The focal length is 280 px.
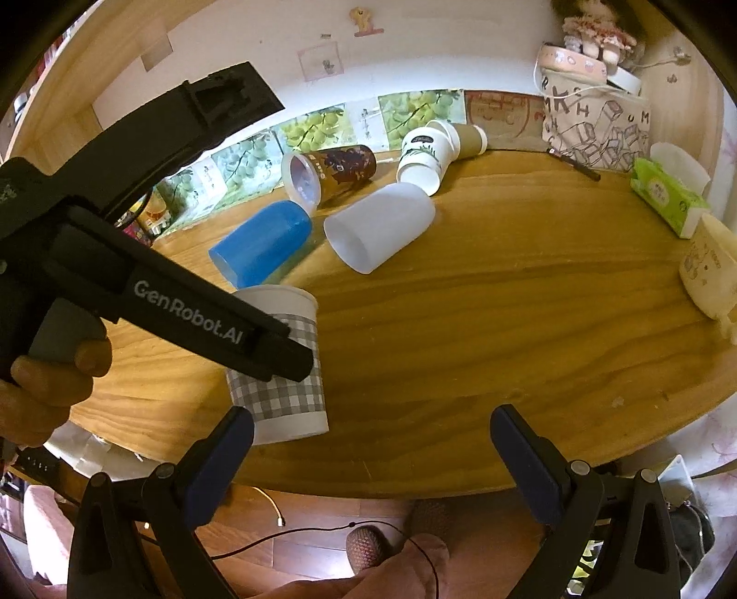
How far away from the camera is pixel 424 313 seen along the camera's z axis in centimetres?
21.9

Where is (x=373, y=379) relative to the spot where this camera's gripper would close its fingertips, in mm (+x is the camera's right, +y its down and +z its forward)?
(-1, 1, 66)

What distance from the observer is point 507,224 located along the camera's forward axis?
264mm

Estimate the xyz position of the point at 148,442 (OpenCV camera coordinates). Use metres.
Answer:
(-0.220, 0.115, 0.196)

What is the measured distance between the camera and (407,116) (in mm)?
420

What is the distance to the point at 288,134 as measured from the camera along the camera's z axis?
1.465 ft

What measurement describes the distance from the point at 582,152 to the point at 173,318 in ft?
1.781

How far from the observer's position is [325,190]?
31.7 centimetres

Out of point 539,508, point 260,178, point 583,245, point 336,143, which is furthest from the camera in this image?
point 260,178

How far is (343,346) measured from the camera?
0.217 metres

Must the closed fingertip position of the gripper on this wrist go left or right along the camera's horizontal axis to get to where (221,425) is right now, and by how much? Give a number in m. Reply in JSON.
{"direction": "left", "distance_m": 0.057}

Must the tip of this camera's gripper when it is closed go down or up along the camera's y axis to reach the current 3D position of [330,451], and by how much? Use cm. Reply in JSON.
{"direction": "down", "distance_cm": 4.5}

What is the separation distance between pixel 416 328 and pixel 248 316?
0.148 m

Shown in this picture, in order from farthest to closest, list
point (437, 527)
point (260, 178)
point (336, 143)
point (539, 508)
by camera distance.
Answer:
point (437, 527)
point (260, 178)
point (336, 143)
point (539, 508)

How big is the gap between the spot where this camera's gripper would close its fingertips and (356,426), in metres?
0.058

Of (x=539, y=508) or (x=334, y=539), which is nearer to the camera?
(x=539, y=508)

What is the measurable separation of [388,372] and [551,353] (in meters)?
0.120

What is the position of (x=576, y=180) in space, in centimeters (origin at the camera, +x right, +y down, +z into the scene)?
(30.3, -21.6, 30.3)

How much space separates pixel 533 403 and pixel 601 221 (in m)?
0.260

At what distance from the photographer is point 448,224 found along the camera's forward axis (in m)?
0.279

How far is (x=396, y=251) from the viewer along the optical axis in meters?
0.246

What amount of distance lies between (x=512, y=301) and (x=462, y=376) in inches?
3.10

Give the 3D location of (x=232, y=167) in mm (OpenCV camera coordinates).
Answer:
(-303, -339, 492)

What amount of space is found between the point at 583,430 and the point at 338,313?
0.208 metres

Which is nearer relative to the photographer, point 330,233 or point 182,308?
point 182,308

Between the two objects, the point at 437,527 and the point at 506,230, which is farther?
the point at 437,527

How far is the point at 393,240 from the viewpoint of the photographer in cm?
23.2
